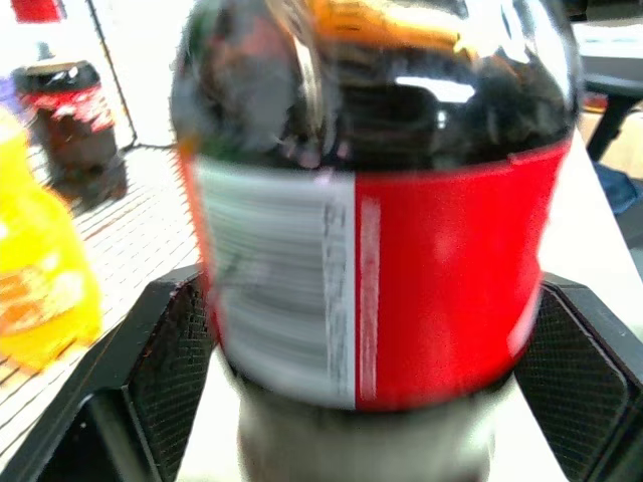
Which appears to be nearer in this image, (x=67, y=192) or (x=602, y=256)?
(x=602, y=256)

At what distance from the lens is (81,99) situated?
0.974 ft

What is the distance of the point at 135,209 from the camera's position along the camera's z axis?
343mm

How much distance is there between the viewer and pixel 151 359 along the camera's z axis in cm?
6.2

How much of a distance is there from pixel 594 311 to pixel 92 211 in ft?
1.213

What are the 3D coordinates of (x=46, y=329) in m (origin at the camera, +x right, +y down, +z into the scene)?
(-0.139, 0.045, 0.198)

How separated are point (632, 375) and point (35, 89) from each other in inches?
14.32

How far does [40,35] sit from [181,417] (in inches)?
12.85

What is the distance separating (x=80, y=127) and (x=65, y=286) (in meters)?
0.164

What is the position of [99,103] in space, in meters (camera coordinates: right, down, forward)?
(-0.175, -0.109, 0.311)

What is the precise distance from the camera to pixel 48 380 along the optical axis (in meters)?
0.206

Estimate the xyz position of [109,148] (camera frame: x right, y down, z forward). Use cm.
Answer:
(-17.6, -7.8, 32.7)

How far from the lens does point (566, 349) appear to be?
0.227 ft

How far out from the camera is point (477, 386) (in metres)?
0.062

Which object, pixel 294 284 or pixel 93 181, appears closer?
pixel 294 284

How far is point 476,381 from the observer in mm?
61

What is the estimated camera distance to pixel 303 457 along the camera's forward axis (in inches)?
2.61

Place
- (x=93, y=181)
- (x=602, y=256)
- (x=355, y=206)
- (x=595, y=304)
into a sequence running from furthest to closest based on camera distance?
1. (x=93, y=181)
2. (x=602, y=256)
3. (x=595, y=304)
4. (x=355, y=206)

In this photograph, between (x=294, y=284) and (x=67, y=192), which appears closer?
(x=294, y=284)

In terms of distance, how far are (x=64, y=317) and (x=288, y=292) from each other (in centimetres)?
19.9

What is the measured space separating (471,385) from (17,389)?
235 mm

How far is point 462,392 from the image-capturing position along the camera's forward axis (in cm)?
6.1

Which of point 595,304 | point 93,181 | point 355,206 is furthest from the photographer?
point 93,181
